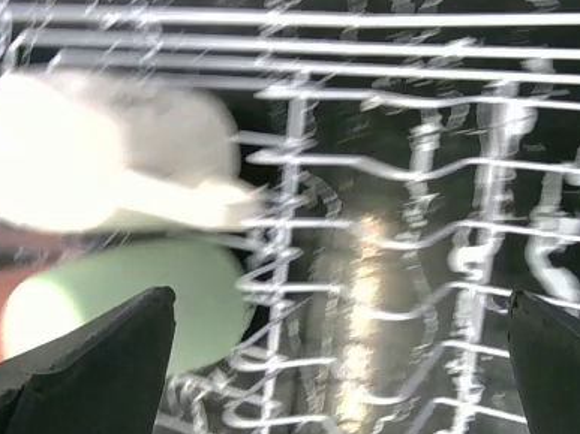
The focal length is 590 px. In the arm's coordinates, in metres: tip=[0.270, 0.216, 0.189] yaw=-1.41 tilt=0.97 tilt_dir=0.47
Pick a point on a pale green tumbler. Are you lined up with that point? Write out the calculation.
Pale green tumbler: pixel (75, 291)
Going straight down, the gripper lands at: (475, 275)
Offset right in the image ≈ -0.145 m
Offset up in the image ≈ -0.003 m
Image right, in the arm's axes = (cos(yaw), sin(yaw)) = (cos(-1.41), sin(-1.41)) = (0.160, -0.987)
Image up, in the arm's axes = (-sin(yaw), cos(yaw)) = (0.987, 0.160)
Move = offset right × image right + offset up × image up = -0.145 × (0.160, -0.987) + (-0.003) × (0.987, 0.160) = (-0.026, 0.143) m
New position = tip + move = (0.270, 0.216) + (-0.026, 0.143) = (0.244, 0.359) m
Length of the move = √((-0.026)² + 0.143²) = 0.145 m
Lined up (within 0.02 m)? 0.145 ≥ 0.02, so no
